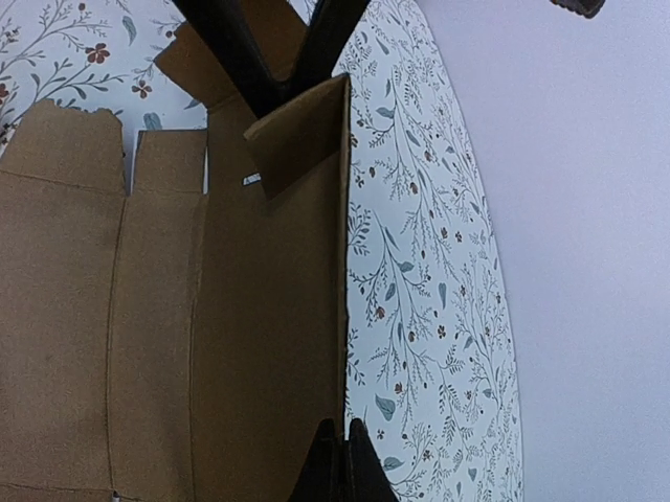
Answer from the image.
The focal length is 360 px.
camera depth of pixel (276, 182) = 6 inches
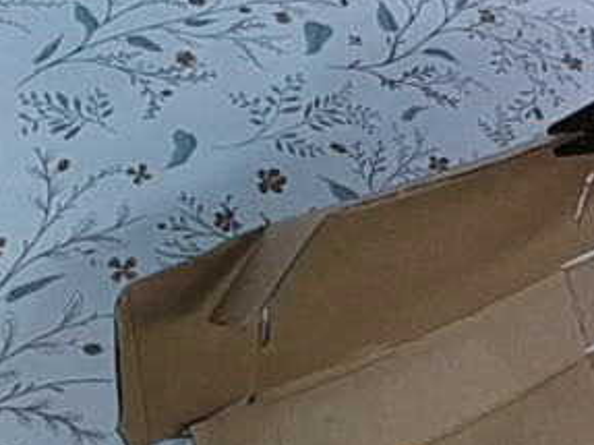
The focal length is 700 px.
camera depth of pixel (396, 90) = 17 inches
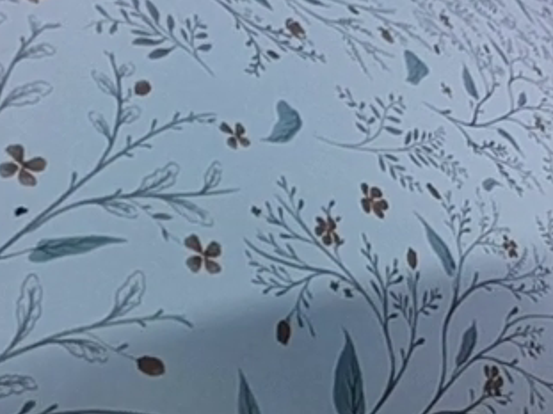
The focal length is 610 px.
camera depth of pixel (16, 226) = 6 inches
